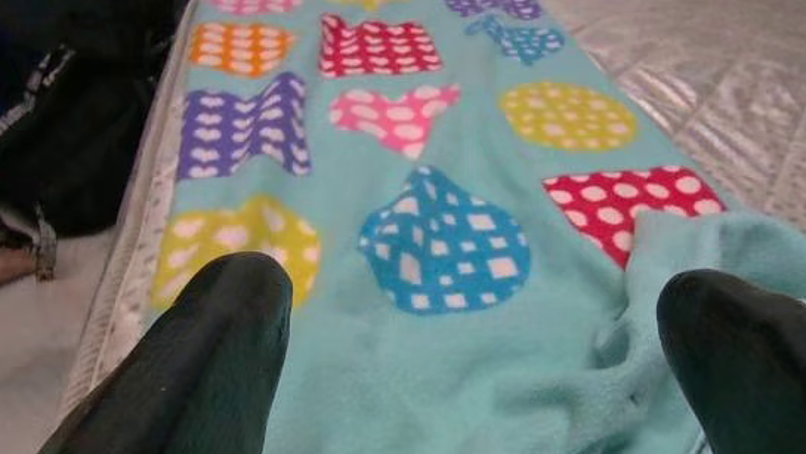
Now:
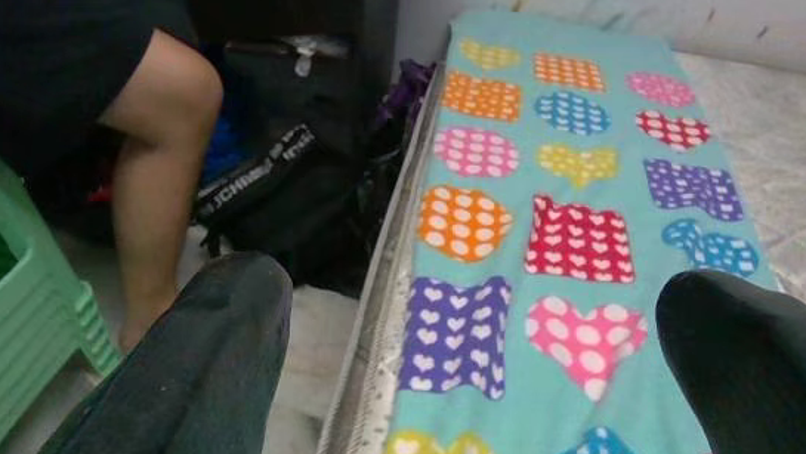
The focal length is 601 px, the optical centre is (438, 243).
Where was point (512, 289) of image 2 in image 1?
[306, 84]
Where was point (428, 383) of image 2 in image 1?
[212, 171]
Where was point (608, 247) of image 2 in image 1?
[411, 48]
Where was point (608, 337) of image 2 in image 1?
[422, 111]
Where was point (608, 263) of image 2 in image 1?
[413, 59]
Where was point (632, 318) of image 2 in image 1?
[445, 93]
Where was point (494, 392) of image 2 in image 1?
[298, 169]
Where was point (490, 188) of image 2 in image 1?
[272, 20]
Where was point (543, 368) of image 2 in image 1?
[353, 144]
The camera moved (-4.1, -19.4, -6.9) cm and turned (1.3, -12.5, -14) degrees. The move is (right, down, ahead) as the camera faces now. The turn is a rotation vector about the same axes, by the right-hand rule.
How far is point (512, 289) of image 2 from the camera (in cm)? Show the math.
Match in image 1: (306, 84)
Lens distortion: small
Corrected for the turn = (306, 84) rotated by (-1.3, 12.5, 14) degrees = (478, 90)
Parallax in y = 90 - 289 = -199 px
Pixels from centre = 90 - 243 = -153 px
Depth = (focal length * move down - pixels from centre * move ahead) / parallax = (601 * (-19.4) - (-153) * (-6.9)) / (-199) = (-11659.4 - 1055.7) / (-199) = -12715.1 / (-199) = 63.9 cm
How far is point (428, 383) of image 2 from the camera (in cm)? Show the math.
Match in image 1: (212, 171)
Lens distortion: small
Corrected for the turn = (212, 171) rotated by (-1.3, 12.5, 14) degrees = (372, 154)
Parallax in y = 154 - 383 = -229 px
Pixels from centre = 154 - 243 = -89 px
Depth = (focal length * move down - pixels from centre * move ahead) / parallax = (601 * (-19.4) - (-89) * (-6.9)) / (-229) = (-11659.4 - 614.1) / (-229) = -12273.5 / (-229) = 53.6 cm
